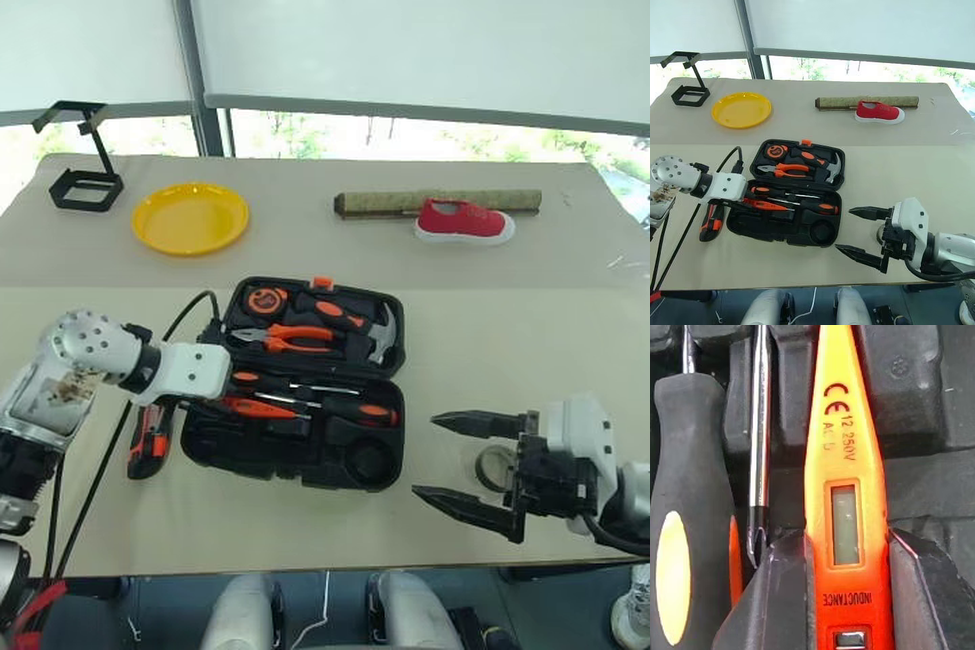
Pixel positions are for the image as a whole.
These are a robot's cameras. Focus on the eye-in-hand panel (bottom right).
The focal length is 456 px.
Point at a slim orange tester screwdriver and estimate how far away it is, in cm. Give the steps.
Pixel: (840, 521)
Opposite edges: (806, 506), (884, 503)
Apparent size = √((884 - 806)² + (506 - 503)²) = 78 px
True size ≈ 1.7 cm
Distance = focal length × true size / apparent size = 456 × 1.7 / 78 = 9.9 cm
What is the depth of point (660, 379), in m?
0.12
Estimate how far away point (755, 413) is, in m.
0.12
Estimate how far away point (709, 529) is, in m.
0.11
